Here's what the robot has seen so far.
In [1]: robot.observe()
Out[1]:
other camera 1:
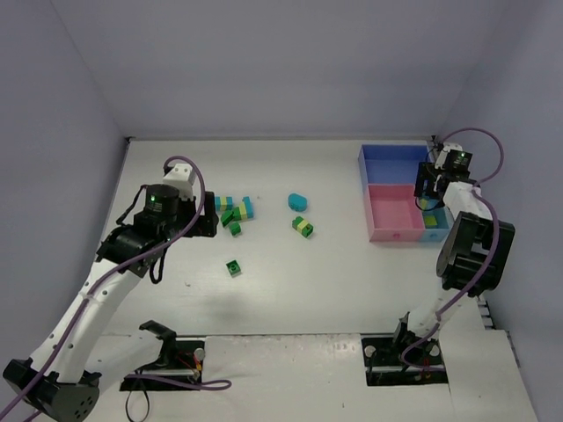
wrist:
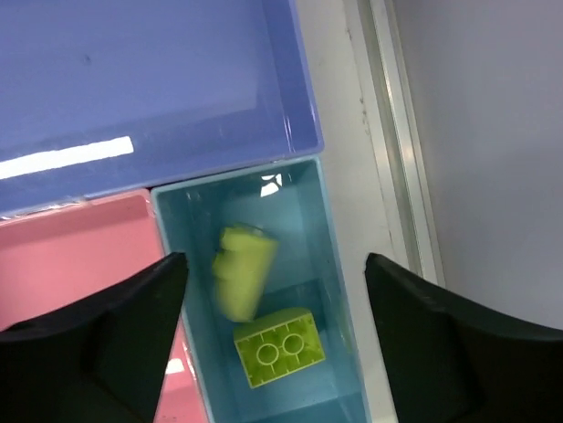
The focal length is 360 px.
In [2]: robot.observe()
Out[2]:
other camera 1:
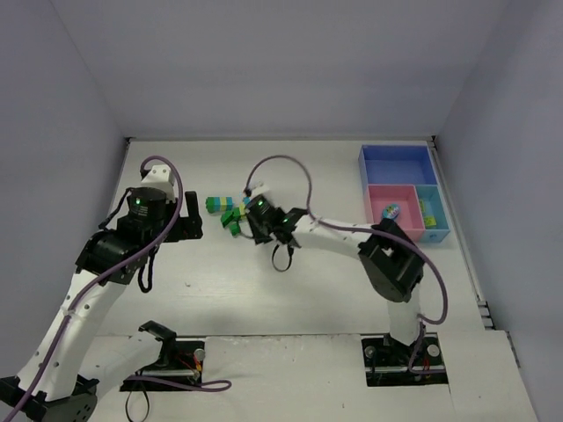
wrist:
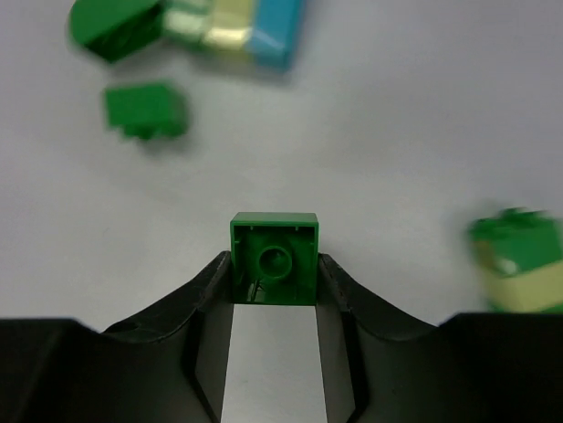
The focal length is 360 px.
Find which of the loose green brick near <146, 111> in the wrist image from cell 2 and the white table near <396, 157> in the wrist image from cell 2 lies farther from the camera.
white table
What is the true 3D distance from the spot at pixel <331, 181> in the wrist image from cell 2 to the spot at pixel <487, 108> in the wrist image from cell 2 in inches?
3.4
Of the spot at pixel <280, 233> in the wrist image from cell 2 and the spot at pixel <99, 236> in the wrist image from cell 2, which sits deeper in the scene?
spot at pixel <99, 236> in the wrist image from cell 2
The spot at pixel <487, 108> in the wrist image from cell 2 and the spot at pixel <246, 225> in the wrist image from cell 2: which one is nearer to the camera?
spot at pixel <246, 225> in the wrist image from cell 2
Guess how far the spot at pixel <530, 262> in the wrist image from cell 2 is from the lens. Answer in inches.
6.4
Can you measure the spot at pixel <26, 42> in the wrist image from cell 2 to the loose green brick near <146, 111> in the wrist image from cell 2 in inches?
3.4
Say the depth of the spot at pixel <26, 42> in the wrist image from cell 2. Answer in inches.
7.1
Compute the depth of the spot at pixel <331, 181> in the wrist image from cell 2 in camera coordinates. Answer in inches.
7.4
